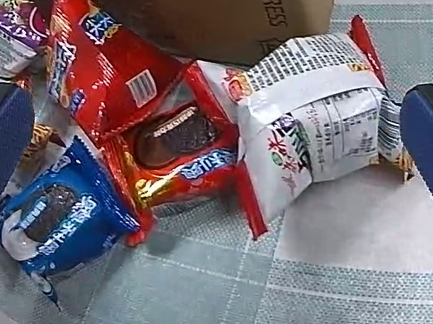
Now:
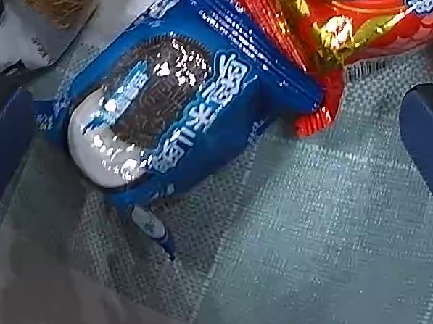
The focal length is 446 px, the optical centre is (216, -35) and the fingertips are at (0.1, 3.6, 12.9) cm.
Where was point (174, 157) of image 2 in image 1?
[53, 248]
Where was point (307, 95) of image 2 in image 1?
[131, 222]
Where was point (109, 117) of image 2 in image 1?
[23, 224]
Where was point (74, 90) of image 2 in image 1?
[7, 210]
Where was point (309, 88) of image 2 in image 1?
[132, 217]
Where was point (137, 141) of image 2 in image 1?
[37, 239]
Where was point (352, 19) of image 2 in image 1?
[149, 181]
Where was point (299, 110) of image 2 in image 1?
[129, 230]
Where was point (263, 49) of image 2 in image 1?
[109, 194]
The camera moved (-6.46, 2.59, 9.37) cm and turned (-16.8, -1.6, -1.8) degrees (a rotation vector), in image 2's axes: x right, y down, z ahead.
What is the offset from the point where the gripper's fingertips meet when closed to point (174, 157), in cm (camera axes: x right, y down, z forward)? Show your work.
Same point in image 1: (53, 248)
Lens distortion: too large to triangulate
Estimated depth ≈ 11.0 cm
Right of the camera ≈ -1.1 cm
Down from the camera ≈ 5.1 cm
Offset = (right, down, depth) - fingertips = (-1.1, 5.1, 11.0) - (0.1, 3.6, 12.9) = (-1.2, 1.5, -1.9) cm
Between the fingers? yes
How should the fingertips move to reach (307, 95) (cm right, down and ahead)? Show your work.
Same point in image 1: (131, 222)
Lens distortion: too large to triangulate
Estimated depth ≈ 12.1 cm
Right of the camera ≈ 2.6 cm
Down from the camera ≈ 3.7 cm
Offset = (right, down, depth) - fingertips = (2.6, 3.7, 12.1) - (0.1, 3.6, 12.9) = (2.5, 0.1, -0.8) cm
Between the fingers? maybe
